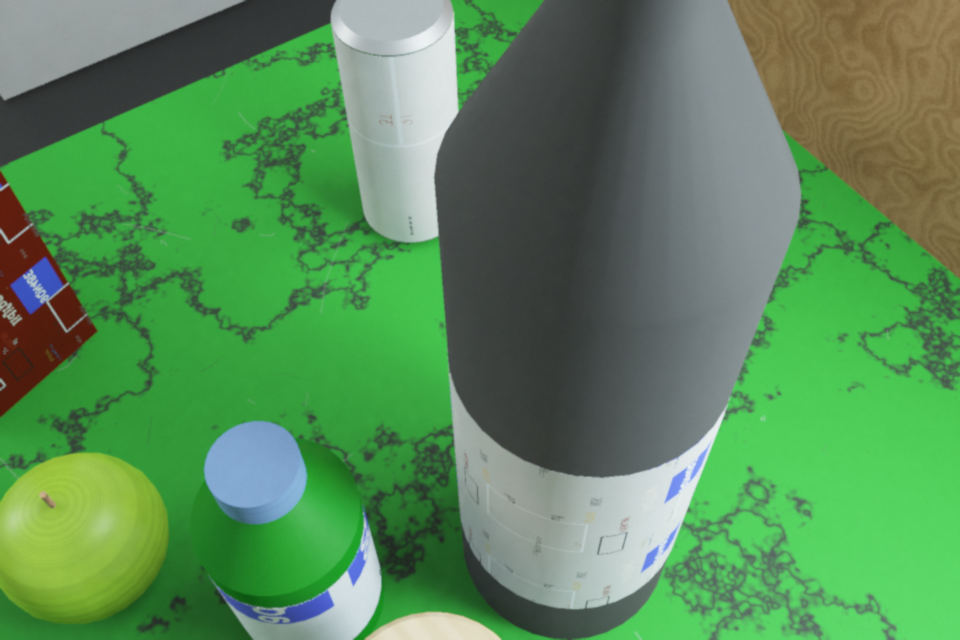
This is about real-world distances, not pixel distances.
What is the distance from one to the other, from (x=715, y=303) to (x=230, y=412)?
30.8cm

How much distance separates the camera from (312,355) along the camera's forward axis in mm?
488

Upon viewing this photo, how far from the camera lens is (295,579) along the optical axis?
33.0 cm

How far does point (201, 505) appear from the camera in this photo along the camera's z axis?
0.338 metres

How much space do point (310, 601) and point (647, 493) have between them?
0.415ft

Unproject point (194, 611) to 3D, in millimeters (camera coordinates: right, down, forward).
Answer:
(-120, 122, 418)

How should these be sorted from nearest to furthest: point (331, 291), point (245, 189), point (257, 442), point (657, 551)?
point (257, 442) < point (657, 551) < point (331, 291) < point (245, 189)

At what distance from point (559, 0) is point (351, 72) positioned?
252 mm

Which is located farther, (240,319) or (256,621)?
(240,319)

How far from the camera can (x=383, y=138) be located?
459mm

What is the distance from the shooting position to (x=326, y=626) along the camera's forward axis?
368 mm

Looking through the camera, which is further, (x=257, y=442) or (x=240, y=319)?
(x=240, y=319)

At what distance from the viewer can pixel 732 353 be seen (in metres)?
0.247

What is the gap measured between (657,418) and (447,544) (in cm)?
20.1

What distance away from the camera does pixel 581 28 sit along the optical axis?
19.2 centimetres

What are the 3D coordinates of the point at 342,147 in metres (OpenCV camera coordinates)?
(-0.078, -0.098, 0.566)

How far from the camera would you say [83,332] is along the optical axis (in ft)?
1.603
